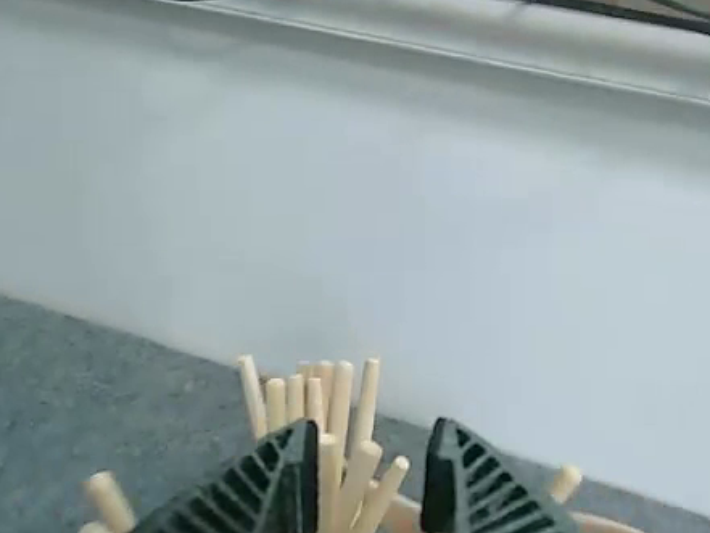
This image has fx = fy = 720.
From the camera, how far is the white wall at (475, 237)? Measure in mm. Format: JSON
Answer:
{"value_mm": 402}
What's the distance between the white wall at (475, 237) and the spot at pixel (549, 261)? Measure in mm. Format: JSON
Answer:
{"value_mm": 42}
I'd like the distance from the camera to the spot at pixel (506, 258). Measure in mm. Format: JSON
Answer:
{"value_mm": 400}
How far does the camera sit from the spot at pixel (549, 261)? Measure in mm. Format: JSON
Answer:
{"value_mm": 391}
